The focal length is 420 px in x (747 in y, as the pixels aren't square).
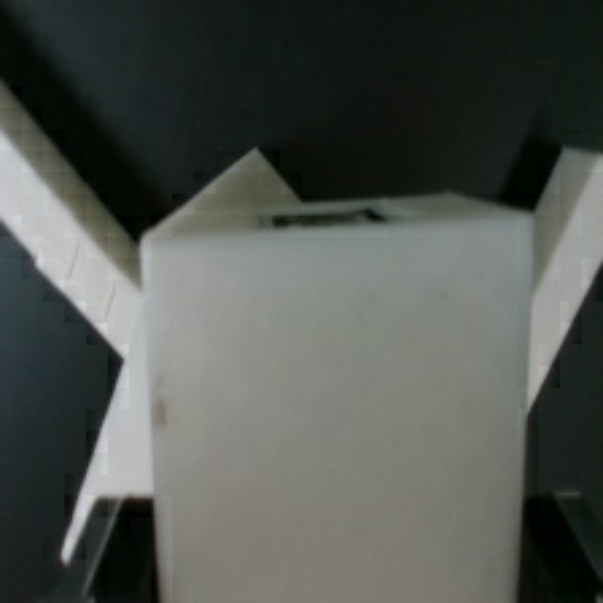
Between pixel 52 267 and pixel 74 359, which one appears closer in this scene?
pixel 52 267

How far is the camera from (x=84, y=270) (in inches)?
8.09

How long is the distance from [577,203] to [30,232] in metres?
0.254

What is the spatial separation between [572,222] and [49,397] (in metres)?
0.273

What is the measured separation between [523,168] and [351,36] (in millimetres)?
98

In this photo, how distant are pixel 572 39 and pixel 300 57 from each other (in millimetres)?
137

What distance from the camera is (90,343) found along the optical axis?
0.234 metres

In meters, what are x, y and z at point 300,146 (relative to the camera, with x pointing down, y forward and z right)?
(-0.044, 0.221, -0.003)

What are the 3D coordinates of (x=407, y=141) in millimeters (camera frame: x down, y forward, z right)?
(-45, 221, 53)

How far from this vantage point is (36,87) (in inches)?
8.52

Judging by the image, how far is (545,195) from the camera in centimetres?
21.4

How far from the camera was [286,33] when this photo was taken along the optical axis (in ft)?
0.698

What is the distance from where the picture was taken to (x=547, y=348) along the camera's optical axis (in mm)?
202

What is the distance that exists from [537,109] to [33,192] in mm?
248

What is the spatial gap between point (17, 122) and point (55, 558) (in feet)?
0.471

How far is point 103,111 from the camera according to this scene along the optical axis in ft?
0.715

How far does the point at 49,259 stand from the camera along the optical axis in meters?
0.205

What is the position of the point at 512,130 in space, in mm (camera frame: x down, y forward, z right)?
(-48, 220, 106)

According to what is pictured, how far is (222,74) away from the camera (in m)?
0.215
